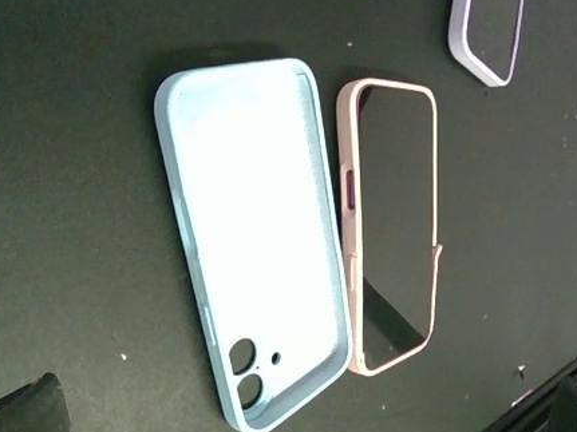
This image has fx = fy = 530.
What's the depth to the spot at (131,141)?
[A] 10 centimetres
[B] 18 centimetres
B
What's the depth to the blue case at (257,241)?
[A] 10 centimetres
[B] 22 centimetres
B
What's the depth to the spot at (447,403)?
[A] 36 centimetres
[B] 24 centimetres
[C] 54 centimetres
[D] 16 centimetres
A
